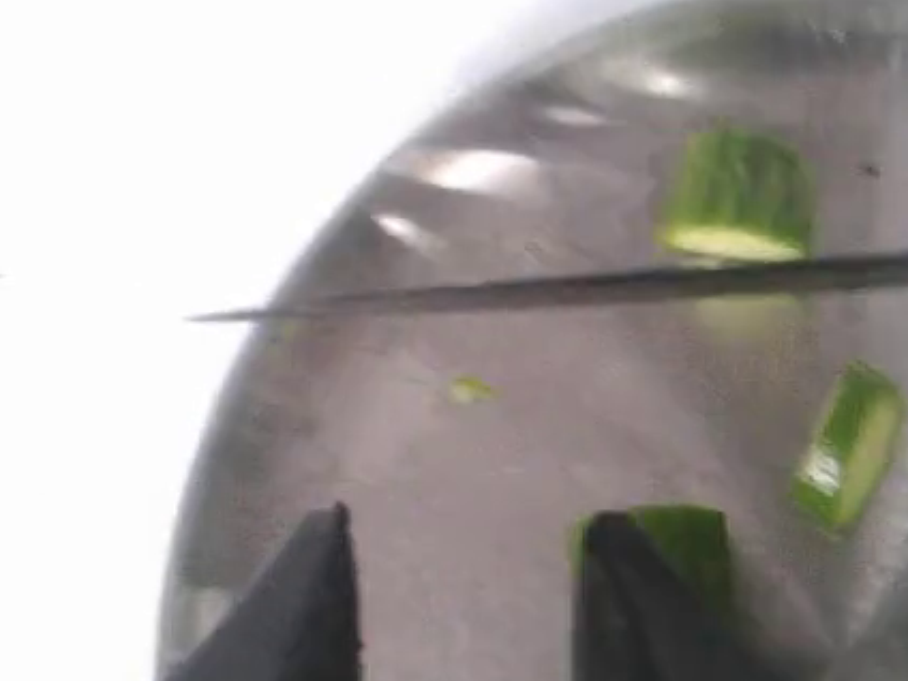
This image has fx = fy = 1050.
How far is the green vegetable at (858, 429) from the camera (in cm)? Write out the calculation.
Actual size ~ 3.0 cm
Edge pixels: (818, 520), (883, 375)
Size in pixels = sqrt((883 - 818)**2 + (520 - 375)**2) = 159 px
Distance from the camera = focal length * actual size / size in pixels = 1050 * 3.0 / 159 = 19.8 cm
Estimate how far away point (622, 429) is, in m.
0.213
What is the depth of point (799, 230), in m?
0.215
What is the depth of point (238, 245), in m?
0.255
